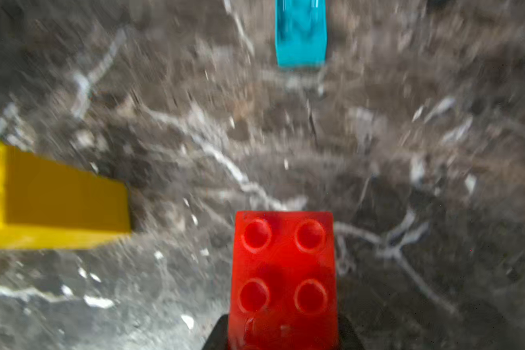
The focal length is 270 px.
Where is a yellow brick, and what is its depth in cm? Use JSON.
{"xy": [2, 199], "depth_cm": 10.0}
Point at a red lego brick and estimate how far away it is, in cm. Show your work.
Position in the image: (283, 313)
Edges: (230, 309), (336, 309)
Apparent size = 336 − 230 = 106 px
True size ≈ 3.1 cm
Distance = focal length × true size ÷ apparent size = 270 × 3.1 ÷ 106 = 7.9 cm
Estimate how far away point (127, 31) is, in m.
0.207
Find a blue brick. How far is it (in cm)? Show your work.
Position in the image: (301, 6)
Edges: (275, 21), (325, 19)
Apparent size = √((325 − 275)² + (21 − 19)²) = 50 px
True size ≈ 3.2 cm
Distance = focal length × true size ÷ apparent size = 270 × 3.2 ÷ 50 = 17.3 cm
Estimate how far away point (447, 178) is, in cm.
16.2
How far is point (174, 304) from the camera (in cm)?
15.9
